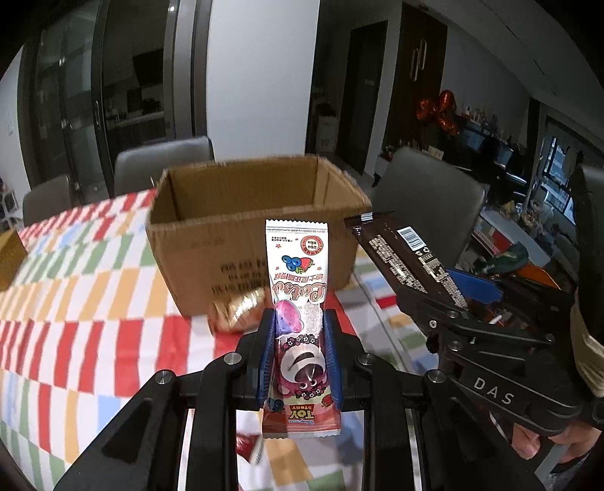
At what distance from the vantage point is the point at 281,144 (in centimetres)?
129.8

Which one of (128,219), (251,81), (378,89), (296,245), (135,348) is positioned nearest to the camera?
(296,245)

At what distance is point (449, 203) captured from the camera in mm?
579

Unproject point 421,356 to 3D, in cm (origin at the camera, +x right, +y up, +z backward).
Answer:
(16.2, -13.2, -25.7)

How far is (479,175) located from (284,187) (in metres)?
3.603

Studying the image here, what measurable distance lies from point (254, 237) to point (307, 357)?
139 millimetres

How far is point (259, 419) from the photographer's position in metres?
0.194

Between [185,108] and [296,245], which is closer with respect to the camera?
[296,245]

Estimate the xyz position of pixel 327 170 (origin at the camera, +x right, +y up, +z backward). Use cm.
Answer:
(4.1, 12.5, -31.7)

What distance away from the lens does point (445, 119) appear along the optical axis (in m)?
1.777

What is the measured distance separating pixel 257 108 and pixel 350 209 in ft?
3.993

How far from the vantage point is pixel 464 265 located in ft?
5.089

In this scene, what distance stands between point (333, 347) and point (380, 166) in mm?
2544

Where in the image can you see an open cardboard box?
[241,211]

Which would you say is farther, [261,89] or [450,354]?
[261,89]

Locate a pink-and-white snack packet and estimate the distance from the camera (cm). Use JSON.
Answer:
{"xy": [296, 264], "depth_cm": 13.1}

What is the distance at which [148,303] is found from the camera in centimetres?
28.4

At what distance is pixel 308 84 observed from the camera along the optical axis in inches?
42.14

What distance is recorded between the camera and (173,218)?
0.955ft

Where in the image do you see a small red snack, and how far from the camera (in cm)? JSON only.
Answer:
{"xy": [245, 444], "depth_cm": 16.1}
